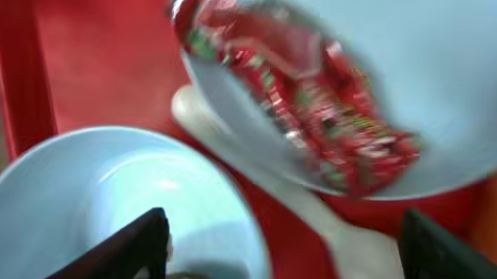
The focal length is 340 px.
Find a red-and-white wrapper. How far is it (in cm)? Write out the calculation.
Position in the image: (297, 90)
Endpoints: (263, 111), (332, 38)
Size in pixels = sqrt((332 - 263)^2 + (111 - 38)^2) = 100 px
Actual size: about 5.3 cm
Distance = focal length * actual size / size in pixels = 340 * 5.3 / 100 = 18.0 cm
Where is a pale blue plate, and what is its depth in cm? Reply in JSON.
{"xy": [443, 13], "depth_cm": 18.0}
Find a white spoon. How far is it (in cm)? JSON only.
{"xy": [339, 231], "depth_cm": 18.0}
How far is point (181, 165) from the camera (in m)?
0.18
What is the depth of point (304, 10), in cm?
18.2
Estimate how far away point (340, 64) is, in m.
0.17
